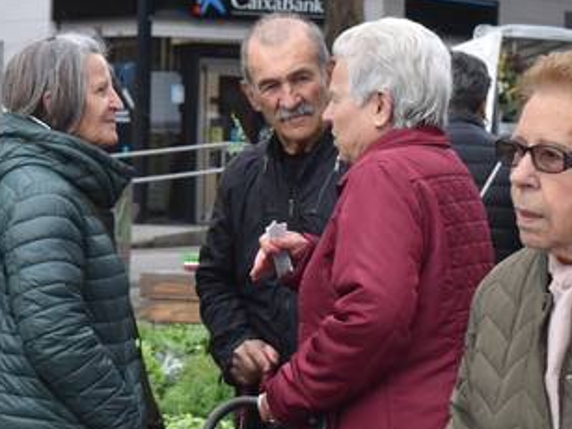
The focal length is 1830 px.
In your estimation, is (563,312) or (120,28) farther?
(120,28)

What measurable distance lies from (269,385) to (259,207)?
934mm

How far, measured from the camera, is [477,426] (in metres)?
3.39

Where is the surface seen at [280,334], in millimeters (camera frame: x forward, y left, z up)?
(4952, 15, -325)

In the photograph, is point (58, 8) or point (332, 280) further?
point (58, 8)

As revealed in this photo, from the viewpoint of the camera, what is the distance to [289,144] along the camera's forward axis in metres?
4.95

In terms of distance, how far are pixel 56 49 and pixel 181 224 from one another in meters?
25.1

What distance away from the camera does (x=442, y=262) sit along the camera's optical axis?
4151mm

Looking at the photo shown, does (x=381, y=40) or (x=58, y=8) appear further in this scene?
(x=58, y=8)

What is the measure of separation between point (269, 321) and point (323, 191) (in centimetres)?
38

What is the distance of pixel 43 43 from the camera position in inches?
180

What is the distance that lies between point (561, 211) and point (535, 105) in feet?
0.65

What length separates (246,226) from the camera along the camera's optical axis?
5078 mm

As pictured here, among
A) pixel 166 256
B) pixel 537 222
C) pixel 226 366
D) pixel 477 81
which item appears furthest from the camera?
pixel 166 256

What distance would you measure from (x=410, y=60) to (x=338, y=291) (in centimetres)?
57

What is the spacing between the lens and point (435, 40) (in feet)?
14.2

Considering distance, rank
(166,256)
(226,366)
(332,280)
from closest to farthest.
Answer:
(332,280), (226,366), (166,256)

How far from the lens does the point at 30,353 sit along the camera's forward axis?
435 cm

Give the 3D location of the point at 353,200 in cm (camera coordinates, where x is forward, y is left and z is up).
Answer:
(414, -15, 3)

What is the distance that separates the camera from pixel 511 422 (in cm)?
329

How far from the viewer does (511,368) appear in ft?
10.9

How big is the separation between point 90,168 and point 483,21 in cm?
2817

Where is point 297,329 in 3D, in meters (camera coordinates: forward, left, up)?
(4.92, -0.03, -0.31)
